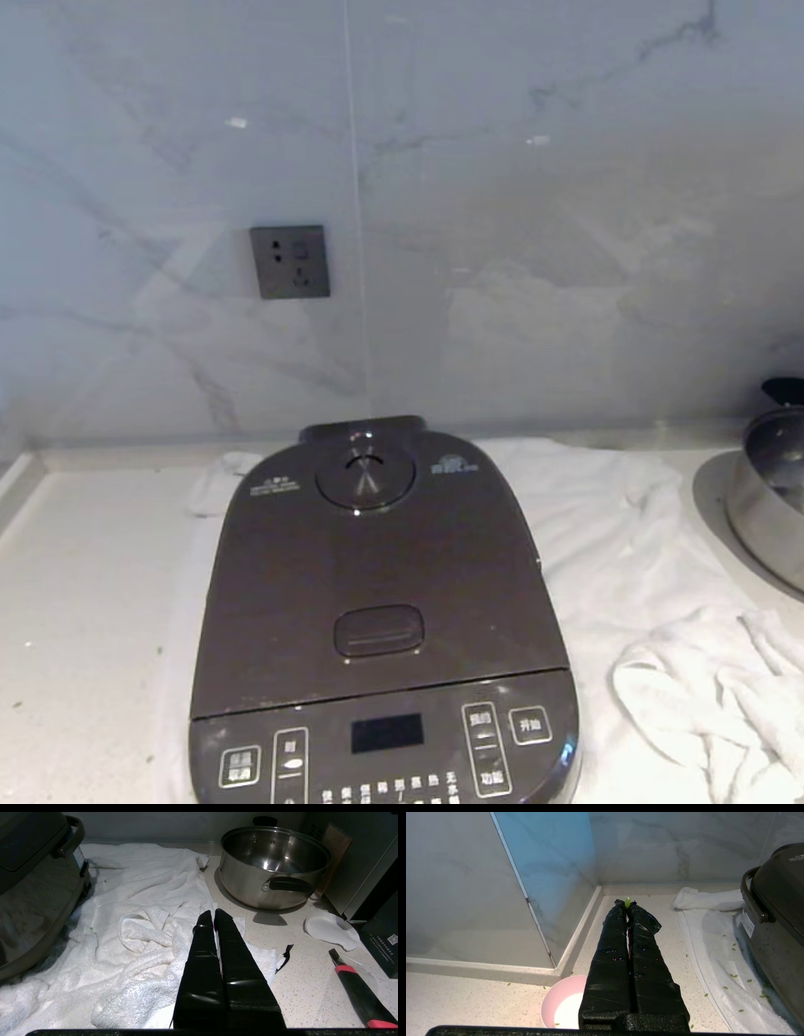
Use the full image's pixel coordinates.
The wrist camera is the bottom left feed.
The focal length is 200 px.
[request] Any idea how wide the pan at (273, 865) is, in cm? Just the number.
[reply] 20.5
